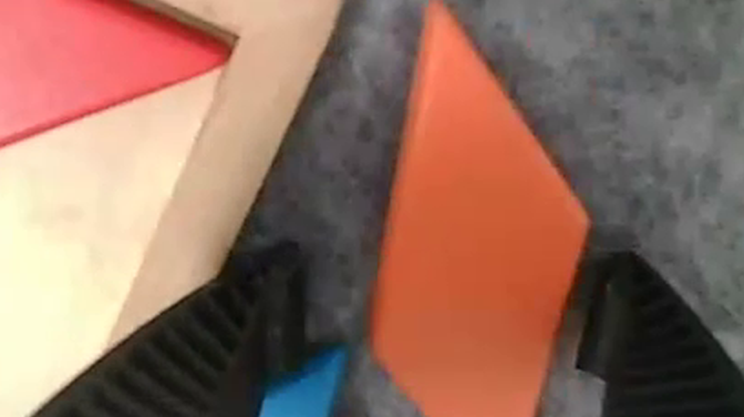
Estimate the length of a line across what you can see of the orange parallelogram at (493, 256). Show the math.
Real span: about 2.7 cm
Edge pixels: (386, 235), (577, 273)
Span in pixels = sqrt((577 - 386)^2 + (273 - 235)^2) = 195 px
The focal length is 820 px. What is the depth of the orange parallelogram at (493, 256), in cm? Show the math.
Depth = focal length * real span / span in pixels = 820 * 2.7 / 195 = 11.4 cm
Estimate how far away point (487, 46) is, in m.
0.108
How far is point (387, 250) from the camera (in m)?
0.108
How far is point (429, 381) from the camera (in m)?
0.114
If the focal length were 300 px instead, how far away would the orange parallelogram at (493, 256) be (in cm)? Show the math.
Depth = focal length * real span / span in pixels = 300 * 2.7 / 195 = 4.2 cm
